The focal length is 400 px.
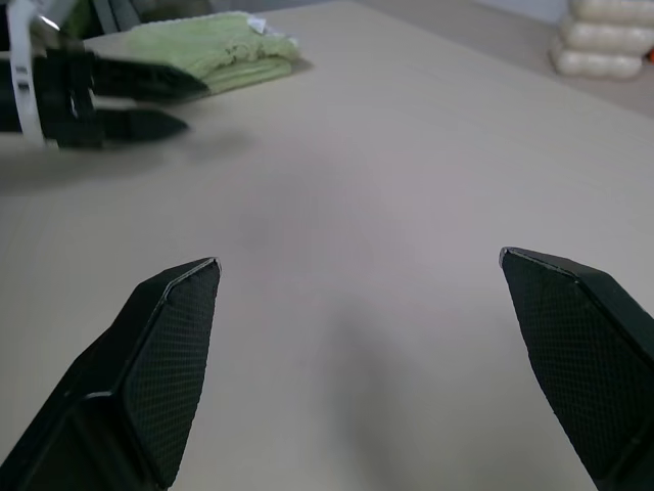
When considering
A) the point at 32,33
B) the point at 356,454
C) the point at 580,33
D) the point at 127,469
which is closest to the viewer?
the point at 127,469

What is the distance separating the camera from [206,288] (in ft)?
0.306

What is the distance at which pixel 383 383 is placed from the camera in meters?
0.176

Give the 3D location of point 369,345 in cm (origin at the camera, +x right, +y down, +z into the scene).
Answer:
(2.2, 4.8, 19.1)

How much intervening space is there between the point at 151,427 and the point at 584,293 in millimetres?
75

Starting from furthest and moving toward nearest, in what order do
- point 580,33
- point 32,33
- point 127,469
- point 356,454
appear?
point 580,33 → point 32,33 → point 356,454 → point 127,469

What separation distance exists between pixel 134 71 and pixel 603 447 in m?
0.345

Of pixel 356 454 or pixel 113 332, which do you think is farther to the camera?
pixel 356 454

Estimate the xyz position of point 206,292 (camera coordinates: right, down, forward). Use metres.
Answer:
(-0.027, 0.011, 0.093)

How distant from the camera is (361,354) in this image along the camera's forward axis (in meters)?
0.189

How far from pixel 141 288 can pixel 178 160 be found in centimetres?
26.6

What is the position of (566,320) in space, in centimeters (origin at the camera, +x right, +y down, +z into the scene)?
(4.5, 1.4, 7.4)

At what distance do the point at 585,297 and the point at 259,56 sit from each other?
43.8 cm

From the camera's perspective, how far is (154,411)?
0.064m

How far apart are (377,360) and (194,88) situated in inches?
10.94

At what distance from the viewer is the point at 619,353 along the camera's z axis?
0.061 meters

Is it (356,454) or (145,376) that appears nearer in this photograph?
(145,376)

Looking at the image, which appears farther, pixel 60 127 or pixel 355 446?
pixel 60 127

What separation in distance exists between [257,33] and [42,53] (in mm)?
244

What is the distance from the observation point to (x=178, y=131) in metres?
0.348

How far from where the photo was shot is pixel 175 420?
7.0 centimetres

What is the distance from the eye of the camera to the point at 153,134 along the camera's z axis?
328 millimetres

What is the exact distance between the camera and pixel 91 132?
0.284 metres
